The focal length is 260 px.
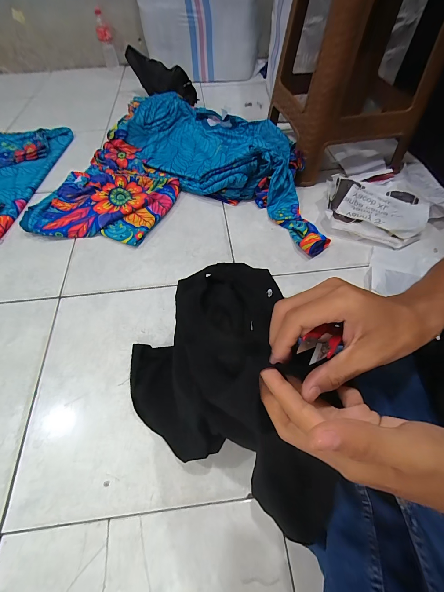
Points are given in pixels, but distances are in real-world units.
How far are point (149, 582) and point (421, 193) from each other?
100.6 cm

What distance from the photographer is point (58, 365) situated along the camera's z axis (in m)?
0.499

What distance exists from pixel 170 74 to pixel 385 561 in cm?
134.4

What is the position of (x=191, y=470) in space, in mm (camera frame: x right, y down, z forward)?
(-48, 273, 407)

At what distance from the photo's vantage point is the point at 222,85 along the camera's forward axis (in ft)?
4.078

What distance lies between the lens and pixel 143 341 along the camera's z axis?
0.522m

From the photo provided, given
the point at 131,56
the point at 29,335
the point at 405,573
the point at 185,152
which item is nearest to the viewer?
the point at 405,573

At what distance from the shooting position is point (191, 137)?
85.6cm

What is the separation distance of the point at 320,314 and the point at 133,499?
39.7 centimetres

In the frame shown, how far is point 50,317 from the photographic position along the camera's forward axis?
55.6 cm

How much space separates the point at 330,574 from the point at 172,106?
3.664 feet

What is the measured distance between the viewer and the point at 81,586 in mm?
350

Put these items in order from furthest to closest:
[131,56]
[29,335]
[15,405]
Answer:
[131,56]
[29,335]
[15,405]

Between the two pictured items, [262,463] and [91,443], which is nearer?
[262,463]

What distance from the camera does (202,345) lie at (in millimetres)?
320

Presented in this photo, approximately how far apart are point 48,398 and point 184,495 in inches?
11.47

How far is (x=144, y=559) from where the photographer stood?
14.32 inches

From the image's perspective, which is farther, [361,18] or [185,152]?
[185,152]

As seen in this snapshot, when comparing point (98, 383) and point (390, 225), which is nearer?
point (98, 383)

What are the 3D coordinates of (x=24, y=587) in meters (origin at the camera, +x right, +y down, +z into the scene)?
(-0.260, 0.384, 0.344)

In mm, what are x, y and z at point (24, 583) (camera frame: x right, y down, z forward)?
(-262, 381, 346)

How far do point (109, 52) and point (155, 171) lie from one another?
0.972 meters

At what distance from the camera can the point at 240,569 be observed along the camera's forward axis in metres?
0.354
